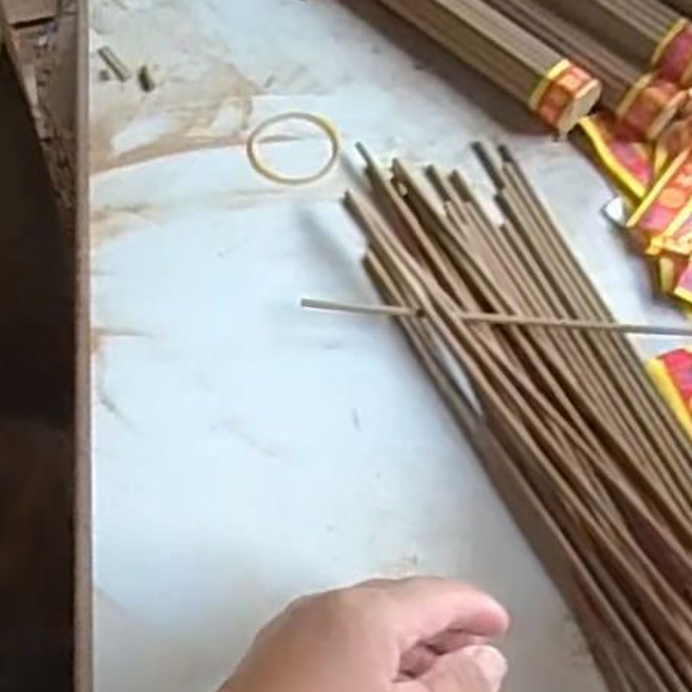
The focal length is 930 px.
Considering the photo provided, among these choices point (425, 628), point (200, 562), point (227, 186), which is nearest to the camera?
point (425, 628)

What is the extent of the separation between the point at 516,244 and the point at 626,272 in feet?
0.167

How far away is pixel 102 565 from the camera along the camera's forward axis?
36.3cm

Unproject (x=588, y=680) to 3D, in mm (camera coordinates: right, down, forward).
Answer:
(93, 131, 368)

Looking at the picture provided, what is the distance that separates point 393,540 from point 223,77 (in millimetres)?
262

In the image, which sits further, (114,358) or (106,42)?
(106,42)

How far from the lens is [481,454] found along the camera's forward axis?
0.410m

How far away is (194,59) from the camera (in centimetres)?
50.5

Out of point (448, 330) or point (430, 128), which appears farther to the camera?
point (430, 128)

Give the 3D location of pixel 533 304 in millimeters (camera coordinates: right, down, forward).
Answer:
(82, -17, 448)

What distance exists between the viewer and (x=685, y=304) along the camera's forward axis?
0.457 m

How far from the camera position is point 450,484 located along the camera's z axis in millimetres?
402

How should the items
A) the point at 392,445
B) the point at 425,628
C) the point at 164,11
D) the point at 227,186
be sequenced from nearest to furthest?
the point at 425,628 < the point at 392,445 < the point at 227,186 < the point at 164,11

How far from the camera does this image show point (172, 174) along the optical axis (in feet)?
1.537

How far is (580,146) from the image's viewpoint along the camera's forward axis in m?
0.502

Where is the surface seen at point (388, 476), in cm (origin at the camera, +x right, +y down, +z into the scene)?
(1.7, 5.6, 40.0)

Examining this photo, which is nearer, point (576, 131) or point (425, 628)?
point (425, 628)

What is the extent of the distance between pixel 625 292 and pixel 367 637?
246 mm

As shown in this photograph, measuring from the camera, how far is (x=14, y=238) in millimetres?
661

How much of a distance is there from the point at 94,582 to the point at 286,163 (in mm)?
230

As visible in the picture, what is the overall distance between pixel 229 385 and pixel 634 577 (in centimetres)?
18.4

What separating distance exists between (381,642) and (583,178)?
0.293 meters

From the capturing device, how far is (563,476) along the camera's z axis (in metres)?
0.409
